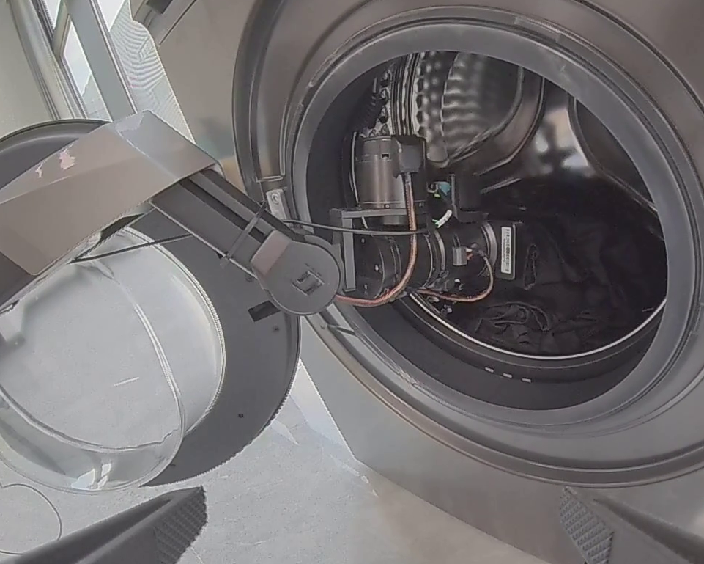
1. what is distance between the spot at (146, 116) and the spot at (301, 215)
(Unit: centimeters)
Roughly 15.6 centimeters.
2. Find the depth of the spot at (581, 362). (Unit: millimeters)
Roughly 295 millimeters.
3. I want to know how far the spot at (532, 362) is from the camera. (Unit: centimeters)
Roughly 33.6 centimeters.
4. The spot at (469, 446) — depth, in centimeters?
Roughly 37.2 centimeters.
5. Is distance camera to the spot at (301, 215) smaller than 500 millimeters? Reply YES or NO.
YES.
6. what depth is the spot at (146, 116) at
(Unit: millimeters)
Roughly 221 millimeters.
